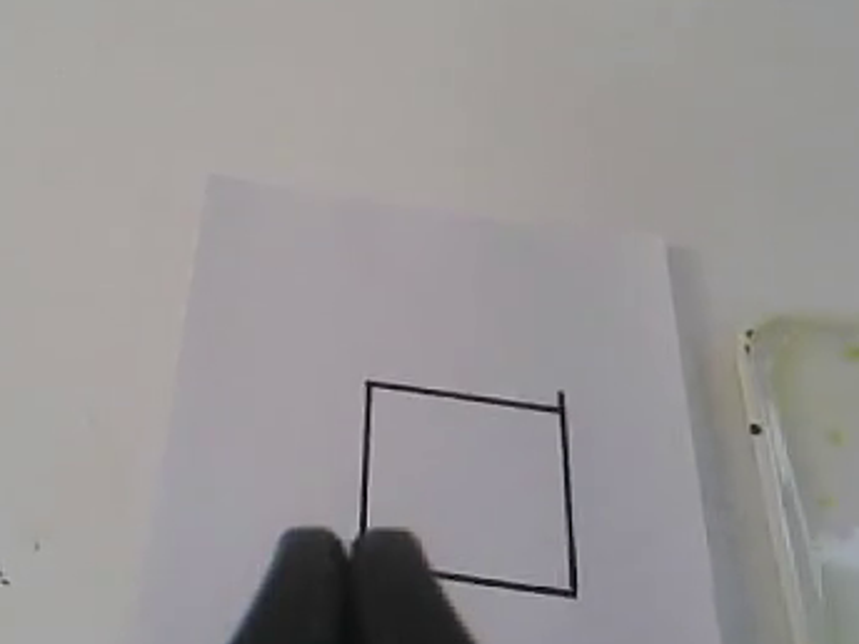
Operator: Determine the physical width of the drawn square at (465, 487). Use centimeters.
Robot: 8.1 cm
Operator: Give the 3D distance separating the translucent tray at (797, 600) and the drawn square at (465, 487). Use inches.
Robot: 5.2 in
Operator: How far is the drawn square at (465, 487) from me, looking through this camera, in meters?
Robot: 0.474 m
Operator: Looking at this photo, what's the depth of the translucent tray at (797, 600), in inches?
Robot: 18.4 in
